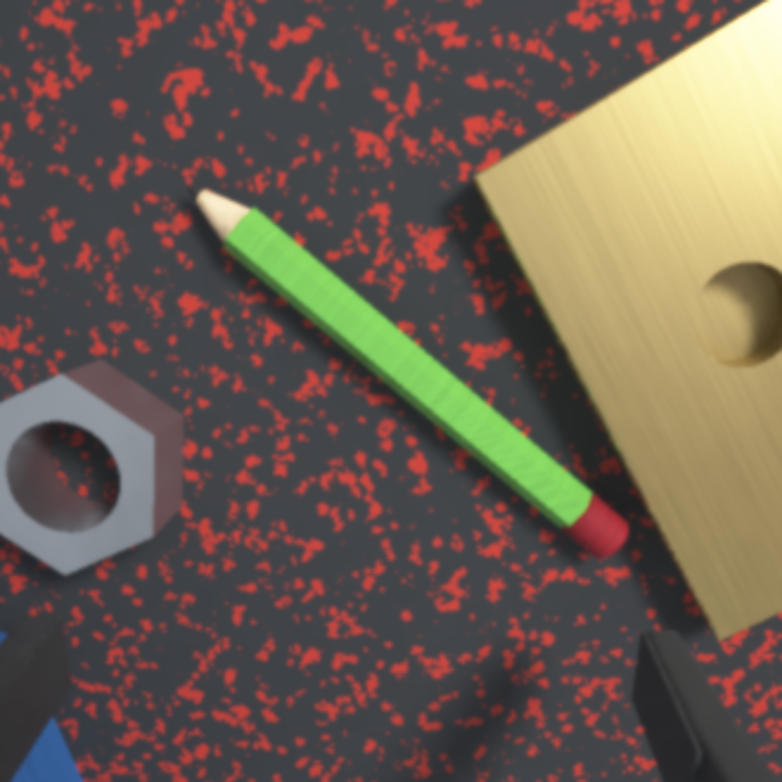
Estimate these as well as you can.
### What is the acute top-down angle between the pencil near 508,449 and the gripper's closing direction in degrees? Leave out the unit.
38

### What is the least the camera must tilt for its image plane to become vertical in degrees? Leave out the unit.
79

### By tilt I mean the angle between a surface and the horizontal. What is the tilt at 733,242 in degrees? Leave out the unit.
0

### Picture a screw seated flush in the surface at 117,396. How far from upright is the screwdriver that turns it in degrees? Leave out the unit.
89

